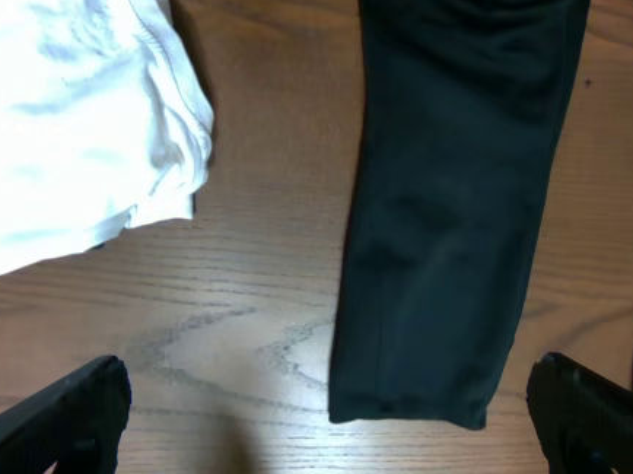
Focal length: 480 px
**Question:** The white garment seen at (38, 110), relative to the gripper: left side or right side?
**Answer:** Left, as far as I can tell.

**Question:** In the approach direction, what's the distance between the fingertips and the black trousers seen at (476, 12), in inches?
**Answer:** I'd say 10.4in.

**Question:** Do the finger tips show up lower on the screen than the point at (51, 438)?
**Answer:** No.

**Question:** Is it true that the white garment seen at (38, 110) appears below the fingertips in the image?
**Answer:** No.

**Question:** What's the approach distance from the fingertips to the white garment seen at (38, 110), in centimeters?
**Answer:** Close to 15.8cm.

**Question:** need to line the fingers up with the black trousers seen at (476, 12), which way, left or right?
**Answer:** The answer is right.

